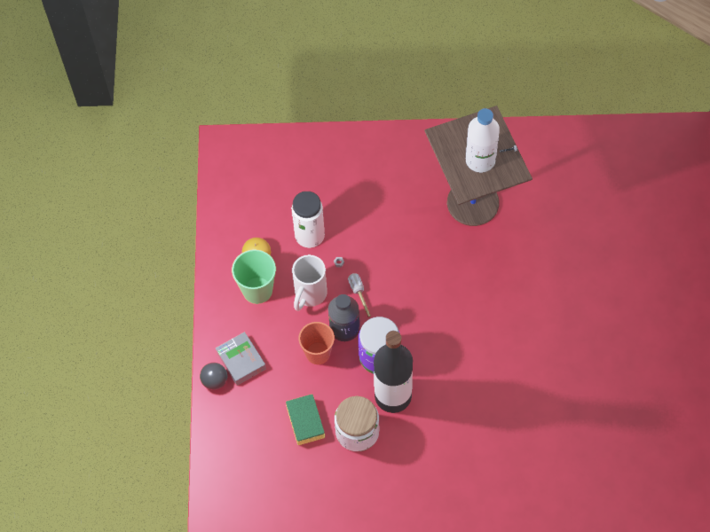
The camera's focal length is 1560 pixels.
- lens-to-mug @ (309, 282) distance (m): 3.30
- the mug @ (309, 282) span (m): 0.11
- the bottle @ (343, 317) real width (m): 0.06
